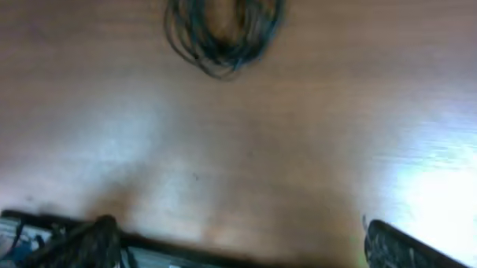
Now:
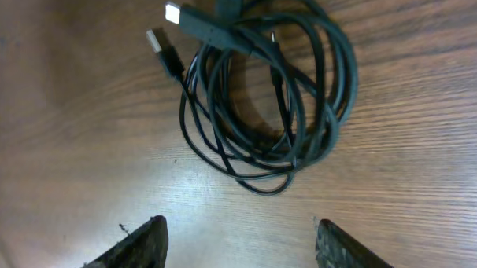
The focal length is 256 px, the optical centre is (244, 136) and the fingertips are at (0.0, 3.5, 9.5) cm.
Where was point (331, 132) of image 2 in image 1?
[263, 44]
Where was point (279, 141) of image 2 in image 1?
[234, 49]
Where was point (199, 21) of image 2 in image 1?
out of view
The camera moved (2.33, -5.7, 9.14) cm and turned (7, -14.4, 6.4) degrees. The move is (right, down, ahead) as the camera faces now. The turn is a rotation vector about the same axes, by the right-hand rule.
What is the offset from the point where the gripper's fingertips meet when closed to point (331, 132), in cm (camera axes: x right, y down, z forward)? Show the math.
In image 1: (263, 44)
Lens distortion: small
Without the rotation = (263, 44) rotated by (-7, 14.4, -6.4) degrees = (319, 70)
Shift in y = 70 - 132 = -62 px
Pixels from centre = 70 - 136 = -66 px
Depth = (focal length × move down - pixels from centre × move ahead) / shift = (256 × (-5.7) - (-66) × 9.14) / (-62) = (-1459.2 - (-603.24)) / (-62) = -855.96 / (-62) = 13.8 cm
Right of the camera = (x - centre x) × depth / focal length = (331 - 244) × 13.8 / 256 = 4.7 cm
Down from the camera = (y - centre y) × depth / focal length = (132 - 136) × 13.8 / 256 = -0.2 cm
From the fingertips = (right, down, depth) - fingertips = (4.7, -0.2, 13.8) - (0.0, 3.5, 9.5) = (4.7, -3.7, 4.3) cm
Between the fingers? no
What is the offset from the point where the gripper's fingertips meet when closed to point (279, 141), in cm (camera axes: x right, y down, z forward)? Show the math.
In image 1: (234, 49)
Lens distortion: small
Without the rotation = (234, 49) rotated by (-7, 14.4, -6.4) degrees = (290, 80)
Shift in y = 80 - 141 = -61 px
Pixels from centre = 80 - 136 = -56 px
Depth = (focal length × move down - pixels from centre × move ahead) / shift = (256 × (-5.7) - (-56) × 9.14) / (-61) = (-1459.2 - (-511.84)) / (-61) = -947.36 / (-61) = 15.5 cm
Right of the camera = (x - centre x) × depth / focal length = (279 - 244) × 15.5 / 256 = 2.1 cm
Down from the camera = (y - centre y) × depth / focal length = (141 - 136) × 15.5 / 256 = 0.3 cm
From the fingertips = (right, down, depth) - fingertips = (2.1, 0.3, 15.5) - (0.0, 3.5, 9.5) = (2.1, -3.2, 6.0) cm
Between the fingers? no
